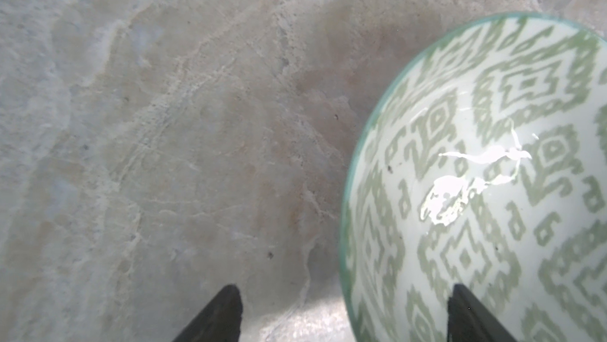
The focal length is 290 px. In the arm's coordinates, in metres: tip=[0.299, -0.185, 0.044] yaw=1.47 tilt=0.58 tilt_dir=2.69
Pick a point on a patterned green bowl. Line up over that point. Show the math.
Patterned green bowl: pixel (518, 190)
Spot straight below the gripper: (346, 295)
Offset right in the image ≈ 0.083 m
Offset up in the image ≈ 0.028 m
Image right, in the arm's axes = (cos(yaw), sin(yaw)) = (cos(1.47), sin(1.47)) = (0.101, 0.995)
Image up, in the arm's axes = (-sin(yaw), cos(yaw)) = (-0.995, 0.101)
Move = offset right * image right + offset up * image up = 0.083 * (0.101, 0.995) + 0.028 * (-0.995, 0.101) = (-0.019, 0.085) m
Goal = tip + move = (0.299, -0.185) + (-0.019, 0.085) = (0.280, -0.100) m
Length of the move = sqrt((-0.019)^2 + 0.085^2) = 0.087 m
Lined up already (within 0.02 m)? 0.087 >= 0.02, so no
